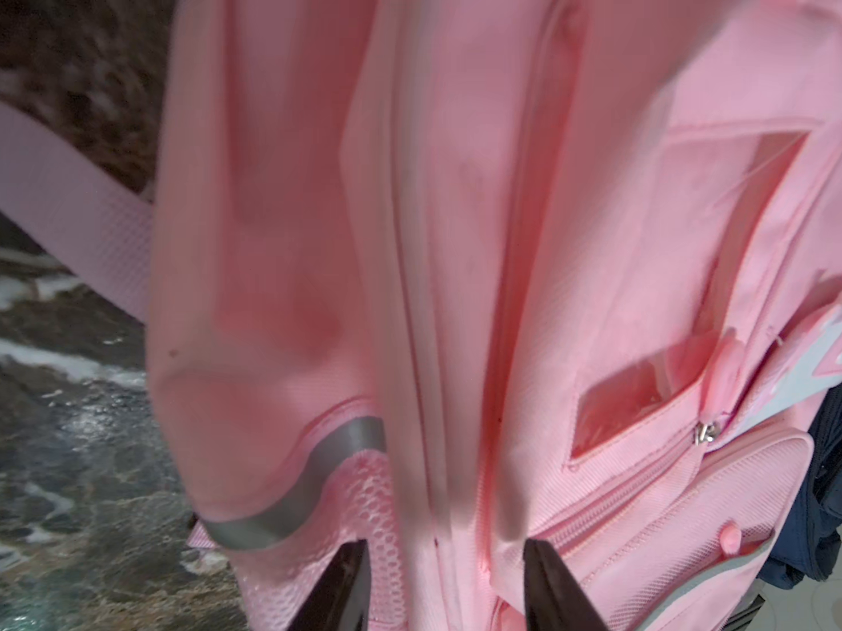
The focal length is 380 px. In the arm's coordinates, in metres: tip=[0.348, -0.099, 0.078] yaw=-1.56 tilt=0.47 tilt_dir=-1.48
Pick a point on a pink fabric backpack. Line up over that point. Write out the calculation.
Pink fabric backpack: at (473, 320)
Going straight down, the gripper lands at: (436, 540)
Error right in the picture ≈ 0.014 m
Error up in the picture ≈ 0.053 m
Picture right, in the arm's axes = (cos(yaw), sin(yaw)) = (cos(-1.56), sin(-1.56)) = (0.011, -1.000)
Picture up, in the arm's axes = (-sin(yaw), cos(yaw)) = (1.000, 0.011)
Move = error right × picture right + error up × picture up = 0.014 × (0.011, -1.000) + 0.053 × (1.000, 0.011) = (0.053, -0.013) m
Target = tip + move = (0.348, -0.099) + (0.053, -0.013) = (0.401, -0.112) m
Distance to move = √(0.053² + (-0.013)²) = 0.055 m
Lined up before moving (within 0.02 m)? 0.055 ≥ 0.02, so no
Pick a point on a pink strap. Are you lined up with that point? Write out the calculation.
Pink strap: at (85, 217)
Going straight down, the gripper lands at: (436, 540)
Error right in the picture ≈ -0.062 m
Error up in the picture ≈ 0.073 m
Picture right, in the arm's axes = (cos(yaw), sin(yaw)) = (cos(-1.56), sin(-1.56)) = (0.011, -1.000)
Picture up, in the arm's axes = (-sin(yaw), cos(yaw)) = (1.000, 0.011)
Move = error right × picture right + error up × picture up = -0.062 × (0.011, -1.000) + 0.073 × (1.000, 0.011) = (0.072, 0.063) m
Target = tip + move = (0.348, -0.099) + (0.072, 0.063) = (0.420, -0.036) m
Distance to move = √(0.072² + 0.063²) = 0.096 m
Lined up (within 0.02 m)? 0.096 ≥ 0.02, so no
